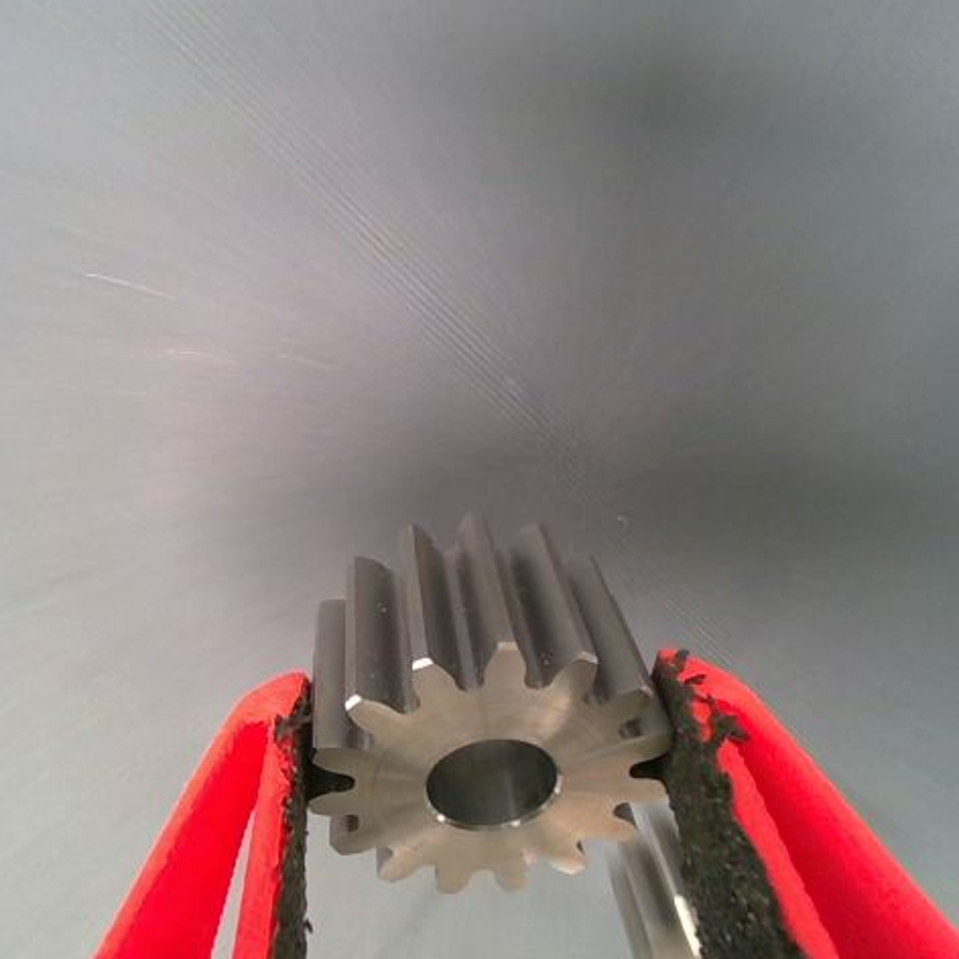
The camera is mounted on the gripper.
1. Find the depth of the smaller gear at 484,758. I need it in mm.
From the viewpoint of this photo, the smaller gear at 484,758 is 92 mm away.
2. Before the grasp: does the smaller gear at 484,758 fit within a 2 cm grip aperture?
No.
